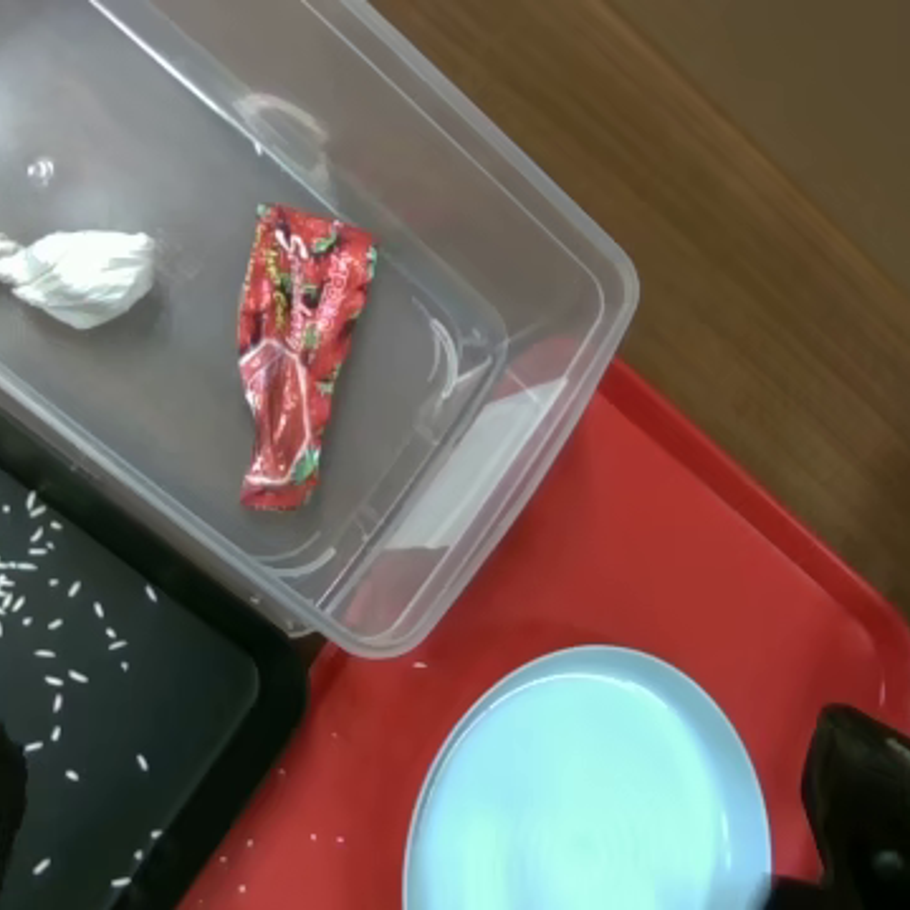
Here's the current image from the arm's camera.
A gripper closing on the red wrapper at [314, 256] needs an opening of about 4.2 cm.
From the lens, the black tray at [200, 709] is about 31.9 cm away.
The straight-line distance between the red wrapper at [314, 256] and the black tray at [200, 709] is 19.6 cm.
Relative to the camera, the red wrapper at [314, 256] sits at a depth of 36.3 cm.
